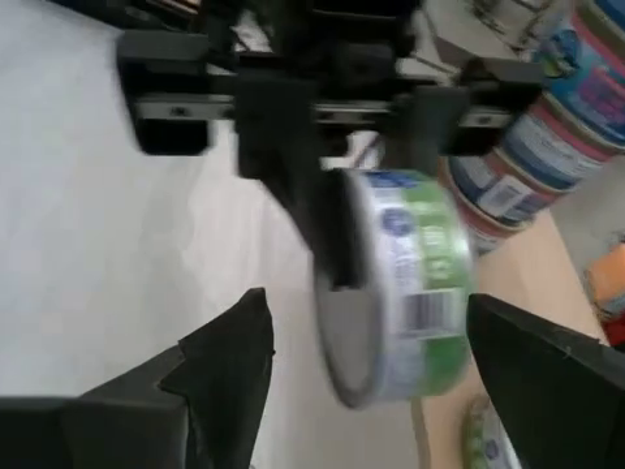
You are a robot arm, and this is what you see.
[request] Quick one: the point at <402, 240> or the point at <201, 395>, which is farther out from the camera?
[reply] The point at <402, 240>.
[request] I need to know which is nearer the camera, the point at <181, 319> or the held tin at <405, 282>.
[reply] The held tin at <405, 282>.
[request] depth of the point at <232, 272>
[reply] Roughly 40.4 centimeters.
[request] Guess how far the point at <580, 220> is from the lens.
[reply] Roughly 266.3 centimeters.
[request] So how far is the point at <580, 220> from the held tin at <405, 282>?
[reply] Roughly 309.6 centimeters.
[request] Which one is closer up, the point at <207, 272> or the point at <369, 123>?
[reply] The point at <369, 123>.
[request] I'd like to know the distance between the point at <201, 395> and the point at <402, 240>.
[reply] Roughly 7.3 centimeters.
